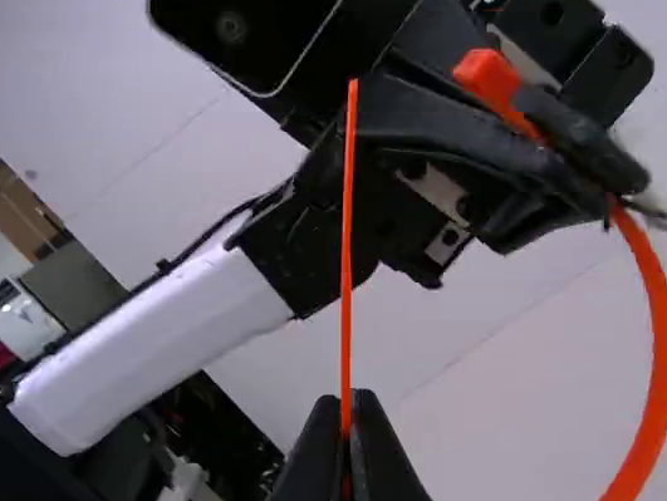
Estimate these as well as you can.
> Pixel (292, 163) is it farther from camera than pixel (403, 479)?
yes
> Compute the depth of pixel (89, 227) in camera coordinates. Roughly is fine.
approximately 79 cm
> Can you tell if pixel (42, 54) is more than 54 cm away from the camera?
yes
